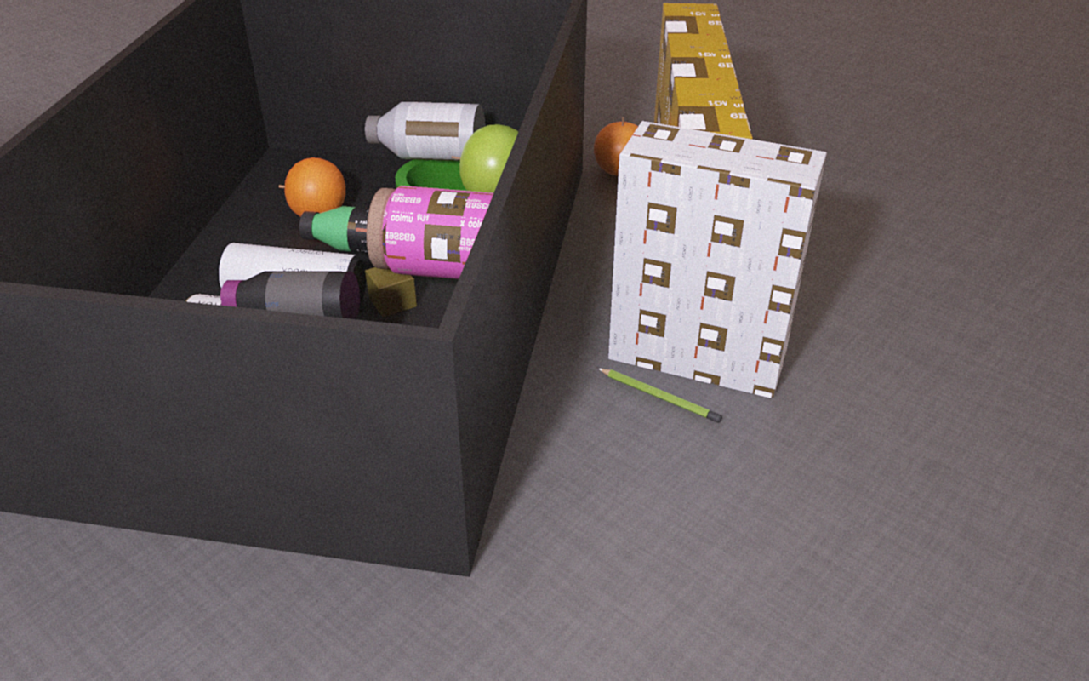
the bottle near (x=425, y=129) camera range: 1040 millimeters
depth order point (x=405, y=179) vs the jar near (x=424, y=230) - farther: Point (x=405, y=179)
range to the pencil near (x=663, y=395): 851 millimeters
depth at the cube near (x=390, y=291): 928 millimeters
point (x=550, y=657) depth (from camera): 657 millimeters
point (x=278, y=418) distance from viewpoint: 636 millimeters
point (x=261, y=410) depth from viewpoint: 634 millimeters
